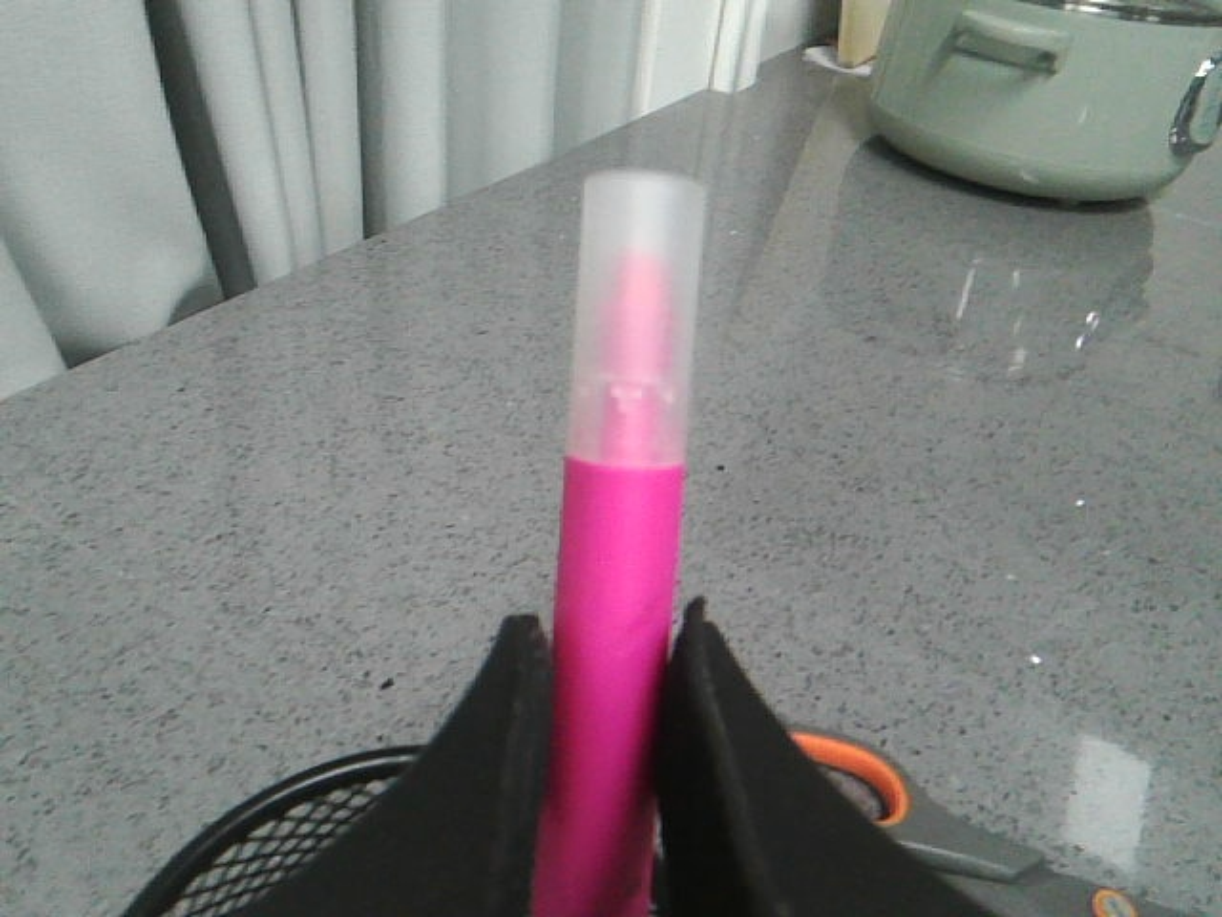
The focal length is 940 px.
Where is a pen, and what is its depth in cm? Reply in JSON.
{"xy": [642, 218], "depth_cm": 10.5}
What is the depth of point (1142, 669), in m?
0.329
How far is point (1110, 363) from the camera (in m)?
0.508
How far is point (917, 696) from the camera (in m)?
0.309
